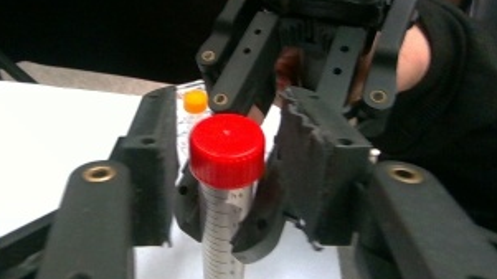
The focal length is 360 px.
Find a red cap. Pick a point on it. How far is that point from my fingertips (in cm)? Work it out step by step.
Where the fingertips would meet: at (226, 128), depth ≈ 11.4 cm
Red cap: at (227, 137), depth ≈ 10.1 cm
Forward = object depth − fingertip depth = 10.1 − 11.4 = -1.3 cm
Right of the fingertips ≈ -0.1 cm
Down from the fingertips ≈ 0.2 cm
Straight-line distance = √(forward² + right² + down²) = √((-1.3)² + (-0.1)² + 0.2²) = 1.3 cm
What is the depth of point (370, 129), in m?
0.123
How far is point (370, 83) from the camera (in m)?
0.126
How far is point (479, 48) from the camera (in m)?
0.211
